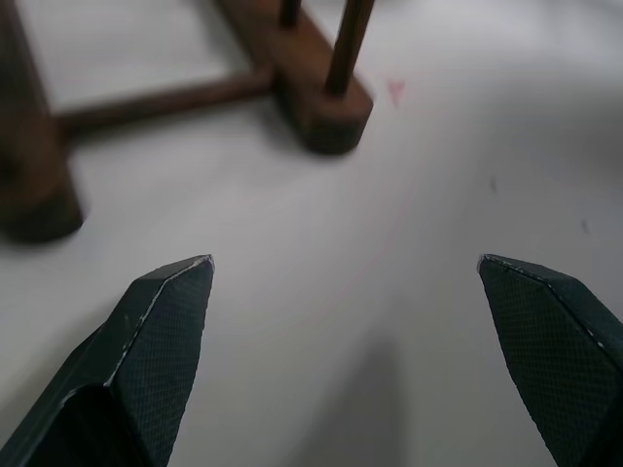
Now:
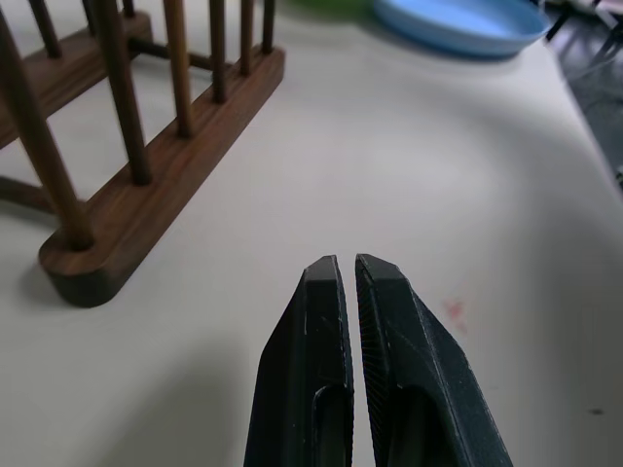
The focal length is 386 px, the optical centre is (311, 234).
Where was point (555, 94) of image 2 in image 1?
out of view
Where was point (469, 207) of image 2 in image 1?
[474, 50]
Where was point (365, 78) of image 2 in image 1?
out of view
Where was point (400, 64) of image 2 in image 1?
out of view
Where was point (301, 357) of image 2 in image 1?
on the gripper
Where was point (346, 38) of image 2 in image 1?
out of view
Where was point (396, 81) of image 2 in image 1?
out of view
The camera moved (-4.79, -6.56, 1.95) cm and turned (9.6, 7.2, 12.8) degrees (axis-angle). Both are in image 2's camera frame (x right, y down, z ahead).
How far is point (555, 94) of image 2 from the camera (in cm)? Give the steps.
Match in image 1: out of view, so can't triangulate
Depth by eye: about 34.8 cm
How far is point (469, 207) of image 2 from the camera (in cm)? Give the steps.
Match in image 1: (474, 50)
Lens distortion: small
Without the rotation = (474, 50) rotated by (-9.6, -7.2, -12.8) degrees = (378, 106)
Shift in y = 106 - 207 = -101 px
Pixels from centre = 106 - 234 = -128 px
Depth = (focal length * move down - pixels from centre * move ahead) / shift = (386 * (-6.56) - (-128) * 1.95) / (-101) = (-2532.16 - (-249.6)) / (-101) = -2282.56 / (-101) = 22.6 cm
